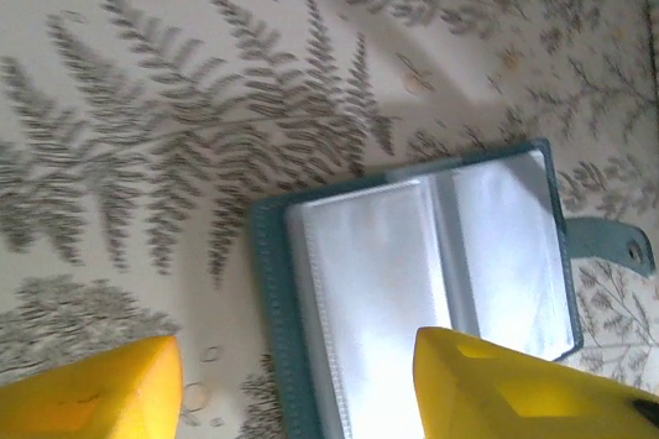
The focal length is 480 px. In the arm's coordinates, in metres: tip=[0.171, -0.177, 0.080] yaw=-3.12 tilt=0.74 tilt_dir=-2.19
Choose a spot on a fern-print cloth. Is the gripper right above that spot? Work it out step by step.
Fern-print cloth: at (129, 59)
Where the gripper would land: (195, 311)
Gap right in the image ≈ -0.022 m
Gap up in the image ≈ 0.078 m
Image right, in the arm's axes = (cos(yaw), sin(yaw)) = (cos(-3.12), sin(-3.12)) = (-1.000, -0.022)
Image up, in the arm's axes = (-sin(yaw), cos(yaw)) = (0.022, -1.000)
Move = gap right · image right + gap up · image up = -0.022 · (-1.000, -0.022) + 0.078 · (0.022, -1.000) = (0.024, -0.078) m
Goal = tip + move = (0.171, -0.177) + (0.024, -0.078) = (0.195, -0.255) m
Length of the move = √(0.024² + (-0.078)²) = 0.082 m
Lined up (within 0.02 m)? 0.082 ≥ 0.02, so no
